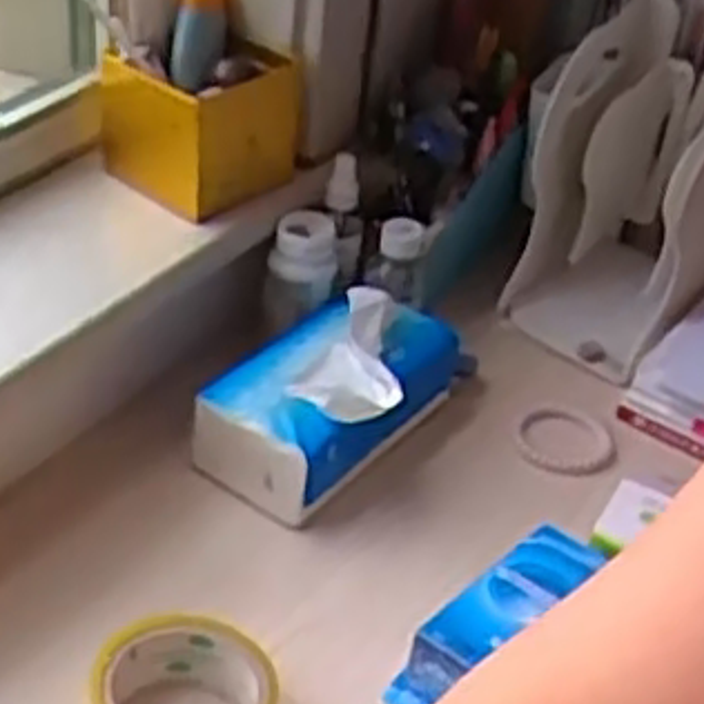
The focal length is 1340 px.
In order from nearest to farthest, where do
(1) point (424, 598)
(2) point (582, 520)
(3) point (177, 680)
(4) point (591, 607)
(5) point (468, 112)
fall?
(4) point (591, 607) → (3) point (177, 680) → (1) point (424, 598) → (2) point (582, 520) → (5) point (468, 112)

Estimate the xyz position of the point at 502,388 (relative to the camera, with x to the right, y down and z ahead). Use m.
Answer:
(0.112, 0.028, 1.014)

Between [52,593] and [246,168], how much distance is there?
0.35 m

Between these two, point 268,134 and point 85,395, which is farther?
point 268,134

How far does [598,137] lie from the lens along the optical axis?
1064mm

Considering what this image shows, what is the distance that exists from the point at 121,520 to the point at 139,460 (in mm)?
61

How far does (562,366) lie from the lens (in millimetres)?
1034

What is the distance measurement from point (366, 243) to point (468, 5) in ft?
0.73

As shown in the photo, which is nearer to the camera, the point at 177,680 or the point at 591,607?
the point at 591,607

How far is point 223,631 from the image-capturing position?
28.58 inches

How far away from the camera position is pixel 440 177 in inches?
40.49

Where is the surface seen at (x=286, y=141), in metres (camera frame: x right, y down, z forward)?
(-0.049, -0.154, 0.992)

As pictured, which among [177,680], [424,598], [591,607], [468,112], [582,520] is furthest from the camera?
[468,112]

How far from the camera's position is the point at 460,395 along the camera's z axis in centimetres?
100.5

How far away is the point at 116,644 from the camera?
70.2 cm

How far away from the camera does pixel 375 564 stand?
2.782 ft

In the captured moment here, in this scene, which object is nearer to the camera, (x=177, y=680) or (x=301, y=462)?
(x=177, y=680)

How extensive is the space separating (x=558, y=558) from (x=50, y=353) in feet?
1.07

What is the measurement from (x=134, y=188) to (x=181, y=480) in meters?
0.23

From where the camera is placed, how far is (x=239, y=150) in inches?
37.64

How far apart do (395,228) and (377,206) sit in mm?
46

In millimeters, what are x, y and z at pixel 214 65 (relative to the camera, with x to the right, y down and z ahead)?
(-98, -204, 963)

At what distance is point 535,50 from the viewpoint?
109.5 cm
